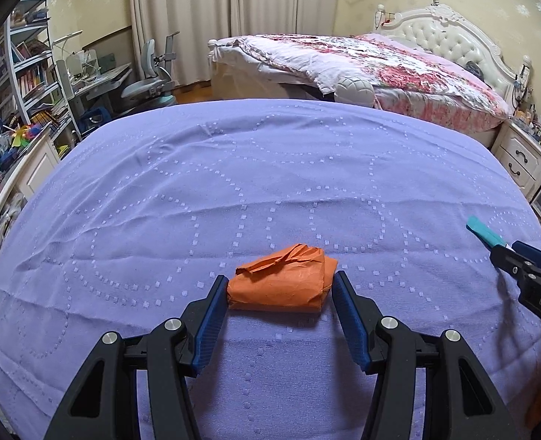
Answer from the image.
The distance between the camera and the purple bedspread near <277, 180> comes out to 19.1 centimetres.
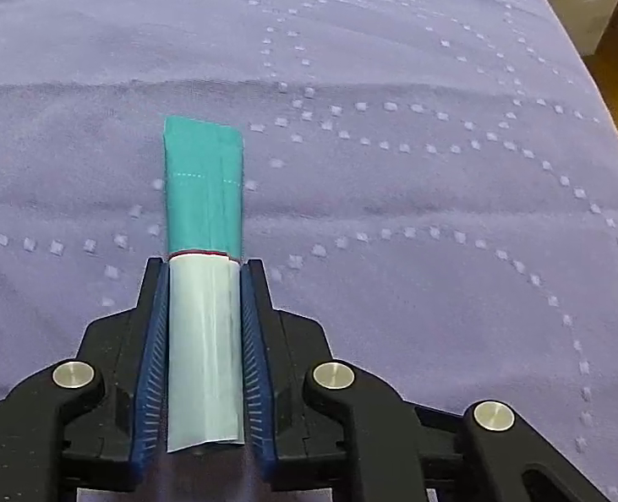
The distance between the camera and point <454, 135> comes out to 17.4 centimetres.
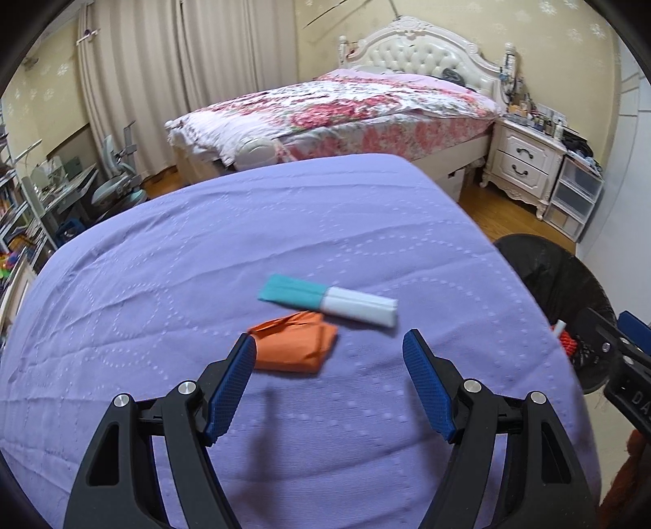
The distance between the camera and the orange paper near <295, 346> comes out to 13.0 centimetres.
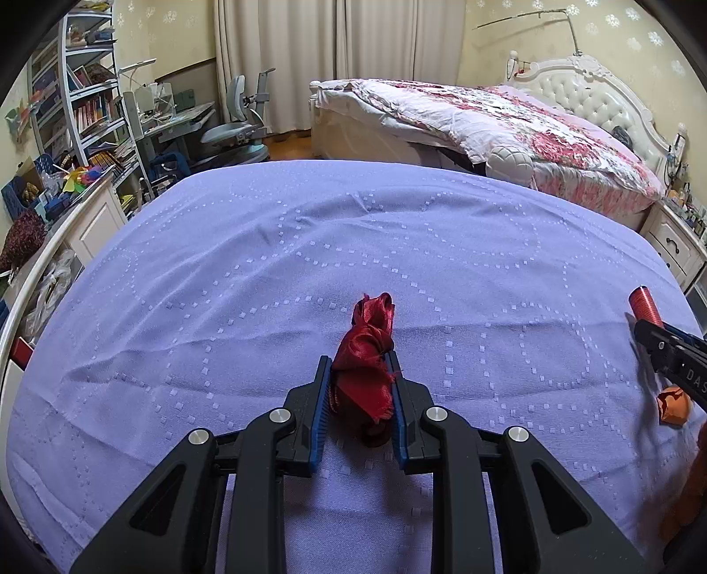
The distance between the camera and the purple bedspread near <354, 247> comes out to 19.1 centimetres.
